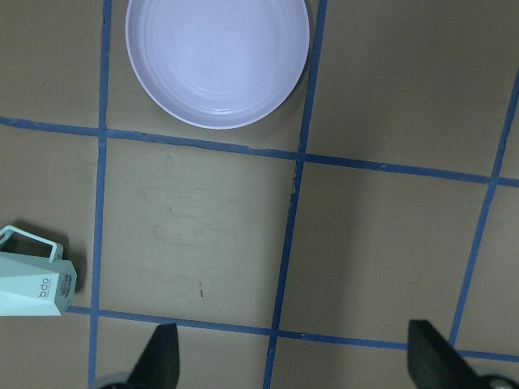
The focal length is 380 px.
<question>How far must the arm move sideways so the gripper is aligned with the cup? [millimeters] No need to be exact.</question>
<answer>274 millimetres to the left</answer>
<question>How far forward must the end effector still travel before its fingertips come level with the cup? [millimeters] No need to be exact.</question>
<answer>260 millimetres</answer>
